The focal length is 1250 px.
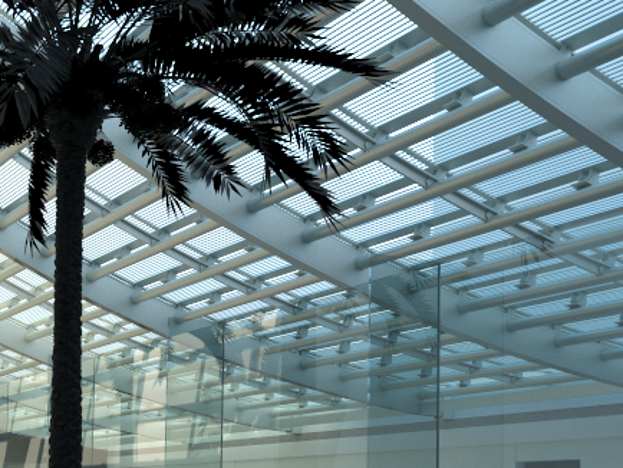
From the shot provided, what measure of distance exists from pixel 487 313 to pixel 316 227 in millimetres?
10428

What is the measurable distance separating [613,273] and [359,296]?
2.32m

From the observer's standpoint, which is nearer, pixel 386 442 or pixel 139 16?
pixel 386 442

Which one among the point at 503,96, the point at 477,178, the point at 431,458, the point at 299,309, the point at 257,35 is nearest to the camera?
the point at 431,458

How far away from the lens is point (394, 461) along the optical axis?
7541 mm

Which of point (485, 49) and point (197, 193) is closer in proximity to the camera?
point (485, 49)

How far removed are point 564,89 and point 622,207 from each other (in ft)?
11.1

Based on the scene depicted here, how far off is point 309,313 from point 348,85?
5.50 metres

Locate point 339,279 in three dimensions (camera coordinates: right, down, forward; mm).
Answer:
(398, 664, 18390)

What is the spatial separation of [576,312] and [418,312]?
1192 mm

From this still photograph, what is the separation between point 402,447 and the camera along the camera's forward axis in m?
7.59

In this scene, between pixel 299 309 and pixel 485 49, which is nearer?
pixel 299 309

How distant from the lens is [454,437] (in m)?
7.61

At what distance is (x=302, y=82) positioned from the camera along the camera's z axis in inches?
595

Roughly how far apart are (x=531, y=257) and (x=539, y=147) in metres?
7.08

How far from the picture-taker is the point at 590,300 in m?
6.83

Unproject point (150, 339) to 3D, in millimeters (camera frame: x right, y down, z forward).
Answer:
(-3448, 2239, 26748)

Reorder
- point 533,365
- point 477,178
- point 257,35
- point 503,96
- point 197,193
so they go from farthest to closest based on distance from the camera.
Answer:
point 197,193 > point 477,178 > point 503,96 > point 257,35 > point 533,365

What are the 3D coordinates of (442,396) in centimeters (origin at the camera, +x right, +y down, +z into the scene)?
(80, 100, 776)

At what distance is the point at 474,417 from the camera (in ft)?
24.5

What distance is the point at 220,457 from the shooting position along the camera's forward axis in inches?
397

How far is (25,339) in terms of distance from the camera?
92.7 ft

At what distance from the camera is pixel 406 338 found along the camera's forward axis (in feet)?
25.4
